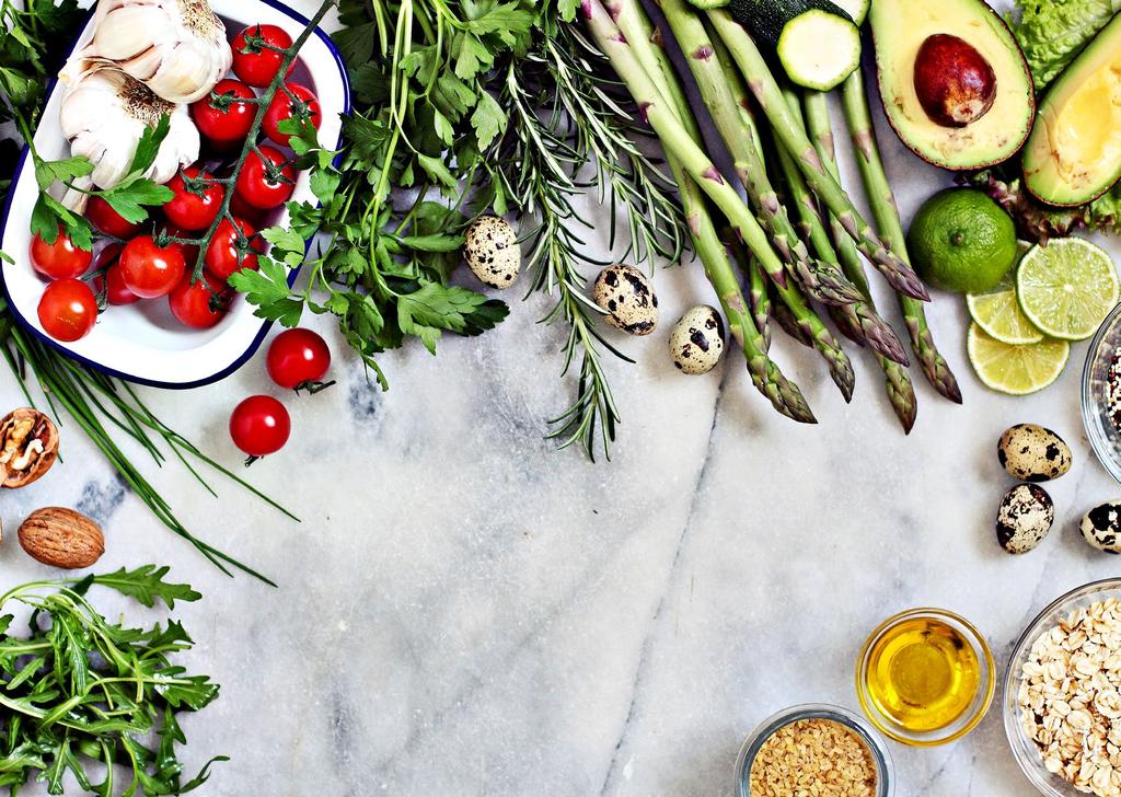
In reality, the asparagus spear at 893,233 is 0.4 inches wide.
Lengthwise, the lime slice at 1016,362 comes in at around 1.7 inches.
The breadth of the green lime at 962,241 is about 1.9 inches.
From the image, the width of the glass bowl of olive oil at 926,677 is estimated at 2.5 inches.
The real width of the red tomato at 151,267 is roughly 1.1 inches.
